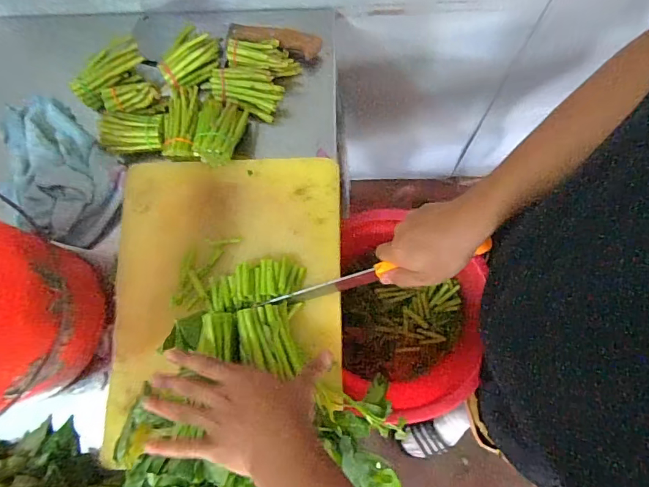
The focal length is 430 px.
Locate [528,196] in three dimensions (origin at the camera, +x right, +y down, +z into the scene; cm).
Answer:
(20.2, -4.7, 40.7)

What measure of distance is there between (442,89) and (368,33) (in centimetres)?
25.7

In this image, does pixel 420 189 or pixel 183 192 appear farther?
pixel 420 189

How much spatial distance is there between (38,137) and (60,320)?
289 mm

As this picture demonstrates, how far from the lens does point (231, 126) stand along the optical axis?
618 mm

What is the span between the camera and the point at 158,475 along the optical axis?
460 mm

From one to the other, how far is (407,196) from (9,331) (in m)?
1.212

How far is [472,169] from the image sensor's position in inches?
54.05

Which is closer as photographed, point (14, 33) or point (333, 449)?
point (333, 449)

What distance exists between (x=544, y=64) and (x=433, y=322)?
54.7 cm

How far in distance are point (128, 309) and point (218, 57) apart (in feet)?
1.257

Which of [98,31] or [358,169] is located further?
[358,169]

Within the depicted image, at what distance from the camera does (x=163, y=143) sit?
0.629 m

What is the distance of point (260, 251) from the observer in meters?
0.593

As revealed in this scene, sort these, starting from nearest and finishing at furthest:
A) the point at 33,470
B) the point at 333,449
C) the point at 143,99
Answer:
the point at 333,449
the point at 33,470
the point at 143,99

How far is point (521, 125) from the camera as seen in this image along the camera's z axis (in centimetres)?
103.4

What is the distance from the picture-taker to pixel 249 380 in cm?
44.9

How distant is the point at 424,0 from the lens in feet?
2.211

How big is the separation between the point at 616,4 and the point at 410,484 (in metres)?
1.280

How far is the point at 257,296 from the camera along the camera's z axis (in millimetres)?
549

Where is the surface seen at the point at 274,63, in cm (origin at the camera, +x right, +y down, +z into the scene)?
(-7.0, -25.9, 62.2)

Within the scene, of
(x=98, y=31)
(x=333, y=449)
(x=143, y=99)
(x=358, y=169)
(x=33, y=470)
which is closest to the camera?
(x=333, y=449)

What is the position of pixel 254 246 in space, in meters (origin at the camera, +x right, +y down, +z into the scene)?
(-0.094, 0.005, 0.593)
